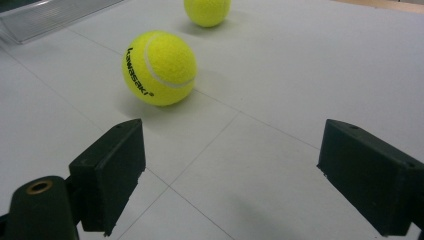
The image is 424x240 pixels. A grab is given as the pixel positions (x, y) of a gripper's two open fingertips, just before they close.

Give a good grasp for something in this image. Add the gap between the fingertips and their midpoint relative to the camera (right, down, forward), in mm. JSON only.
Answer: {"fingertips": [[117, 82], [202, 61]], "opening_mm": 79, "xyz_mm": [-46, -43, 196]}

